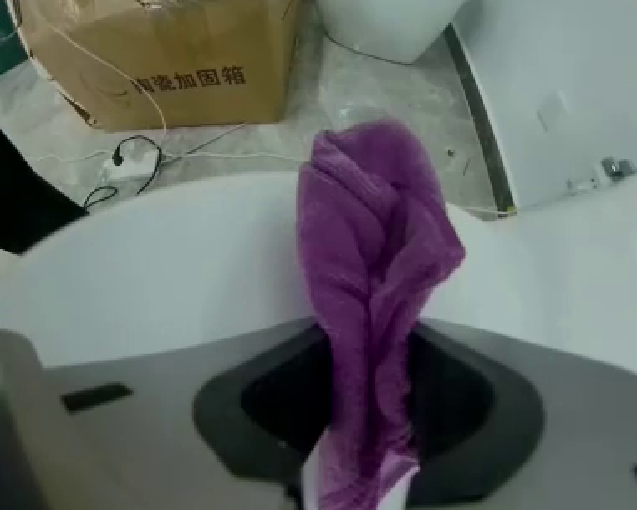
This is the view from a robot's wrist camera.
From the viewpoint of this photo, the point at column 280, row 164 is 31 inches away.
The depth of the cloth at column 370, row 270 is 4 inches.
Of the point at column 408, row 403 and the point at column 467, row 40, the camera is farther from the point at column 467, row 40.
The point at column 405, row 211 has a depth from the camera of 4 inches.
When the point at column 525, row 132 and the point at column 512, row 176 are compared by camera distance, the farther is the point at column 512, row 176.
